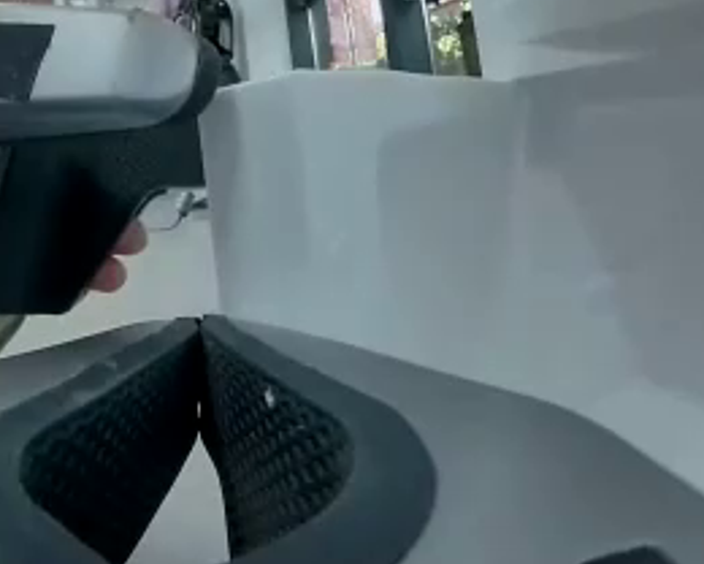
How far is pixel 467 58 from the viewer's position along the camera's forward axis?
2.875 feet

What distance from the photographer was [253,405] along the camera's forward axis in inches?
3.80

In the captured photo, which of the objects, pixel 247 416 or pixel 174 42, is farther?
pixel 247 416

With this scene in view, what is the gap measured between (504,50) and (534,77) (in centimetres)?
3.3

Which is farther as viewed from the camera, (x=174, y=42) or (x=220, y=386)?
(x=220, y=386)

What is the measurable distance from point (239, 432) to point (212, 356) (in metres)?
0.020

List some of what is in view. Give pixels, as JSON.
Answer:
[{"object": "door", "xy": [534, 220]}]

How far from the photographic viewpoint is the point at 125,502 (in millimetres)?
90

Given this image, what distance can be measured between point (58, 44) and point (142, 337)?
0.244ft

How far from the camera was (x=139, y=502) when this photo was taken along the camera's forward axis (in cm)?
9.5

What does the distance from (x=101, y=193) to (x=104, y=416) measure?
9.1 cm

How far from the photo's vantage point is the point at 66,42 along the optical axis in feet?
0.197

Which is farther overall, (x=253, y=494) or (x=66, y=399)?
(x=253, y=494)

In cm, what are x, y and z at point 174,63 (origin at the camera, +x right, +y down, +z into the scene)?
(-3.4, -4.2, 6.8)

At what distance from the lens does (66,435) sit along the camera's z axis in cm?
6.8

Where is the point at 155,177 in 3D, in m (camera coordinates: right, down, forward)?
(-0.072, -0.036, 0.138)

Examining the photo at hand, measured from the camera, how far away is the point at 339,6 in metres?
1.589

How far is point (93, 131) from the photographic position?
72 millimetres
